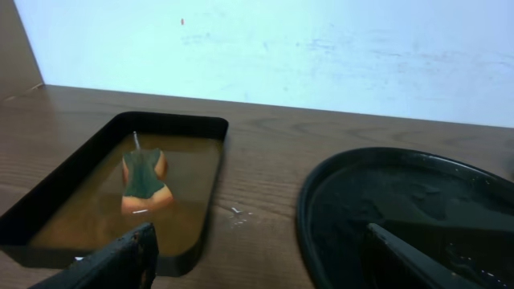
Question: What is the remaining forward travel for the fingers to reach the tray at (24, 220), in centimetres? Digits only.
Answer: 13

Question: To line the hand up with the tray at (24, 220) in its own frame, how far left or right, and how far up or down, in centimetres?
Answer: 23 to the left, then 11 down

